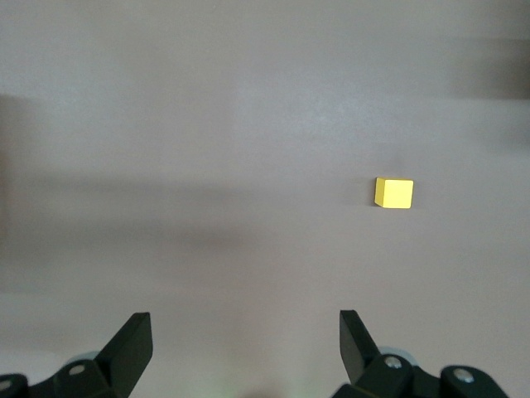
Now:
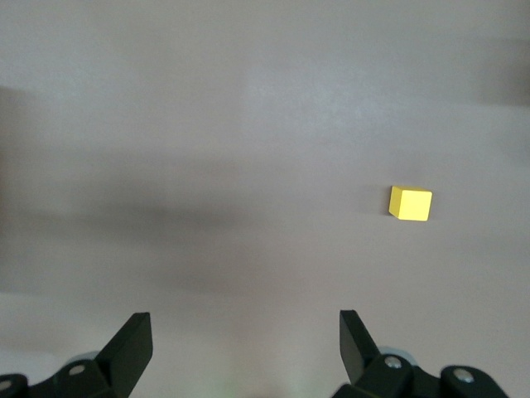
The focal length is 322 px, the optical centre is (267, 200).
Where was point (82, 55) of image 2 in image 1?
[83, 64]
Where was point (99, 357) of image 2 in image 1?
on the gripper
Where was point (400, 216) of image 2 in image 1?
[384, 205]
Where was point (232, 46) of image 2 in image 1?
[221, 52]
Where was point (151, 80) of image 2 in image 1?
[147, 85]
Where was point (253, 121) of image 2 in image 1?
[243, 120]
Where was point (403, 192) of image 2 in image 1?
[386, 182]
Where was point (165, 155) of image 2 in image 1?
[161, 154]
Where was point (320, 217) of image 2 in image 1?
[309, 209]
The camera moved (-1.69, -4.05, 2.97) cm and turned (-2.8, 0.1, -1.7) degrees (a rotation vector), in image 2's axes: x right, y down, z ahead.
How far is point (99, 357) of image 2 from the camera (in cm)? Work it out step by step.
Match in image 1: it moves with the camera, so can't triangulate
Depth ≈ 11.4 cm
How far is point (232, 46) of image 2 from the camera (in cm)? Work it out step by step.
Match in image 1: (221, 52)
Lens distortion: small
With the camera's turn undone = (221, 52) rotated by (2.8, -0.1, 1.7) degrees = (224, 31)
Disparity in y = 31 - 46 = -15 px
Pixels from centre = 31 - 200 = -169 px
Depth = (focal length · move down - pixels from centre · move ahead) / disparity = (322 · (-4.05) - (-169) · 2.97) / (-15) = (-1304.1 - (-501.93)) / (-15) = -802.17 / (-15) = 53.5 cm
